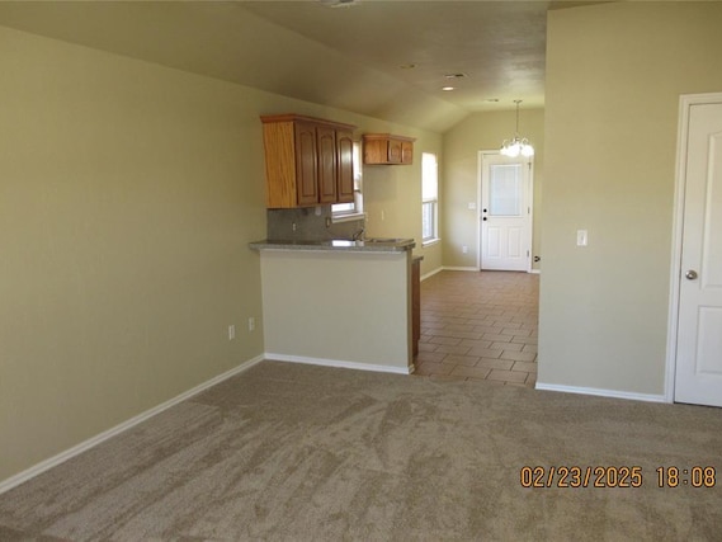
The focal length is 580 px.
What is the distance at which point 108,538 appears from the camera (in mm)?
2535

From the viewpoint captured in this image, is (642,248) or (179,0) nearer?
(179,0)

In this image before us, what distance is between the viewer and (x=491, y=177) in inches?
379

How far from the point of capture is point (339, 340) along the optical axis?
4891 millimetres

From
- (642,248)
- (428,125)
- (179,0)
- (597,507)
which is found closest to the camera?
(597,507)

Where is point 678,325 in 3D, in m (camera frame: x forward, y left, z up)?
(3.85, -2.11, -0.36)

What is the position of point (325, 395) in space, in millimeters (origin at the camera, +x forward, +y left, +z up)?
(4239, 259, -909)

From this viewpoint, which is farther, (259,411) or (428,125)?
(428,125)

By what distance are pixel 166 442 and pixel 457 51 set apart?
12.4ft

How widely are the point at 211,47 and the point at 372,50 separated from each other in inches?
56.9

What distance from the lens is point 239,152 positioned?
4.66 m

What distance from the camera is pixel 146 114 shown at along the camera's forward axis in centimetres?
373

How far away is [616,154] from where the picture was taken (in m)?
3.83

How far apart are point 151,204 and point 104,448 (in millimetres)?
1533

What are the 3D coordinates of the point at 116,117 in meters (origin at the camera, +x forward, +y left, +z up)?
(3.50, 1.48, 0.93)

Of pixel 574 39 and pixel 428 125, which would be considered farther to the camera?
pixel 428 125

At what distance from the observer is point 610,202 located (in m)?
3.88

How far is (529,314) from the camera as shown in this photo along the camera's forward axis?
6.65 m

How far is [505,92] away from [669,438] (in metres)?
5.04

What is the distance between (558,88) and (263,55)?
213cm

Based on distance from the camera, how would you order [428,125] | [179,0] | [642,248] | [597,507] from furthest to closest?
[428,125], [642,248], [179,0], [597,507]

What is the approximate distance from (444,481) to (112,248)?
2353 mm

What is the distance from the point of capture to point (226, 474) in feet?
10.1
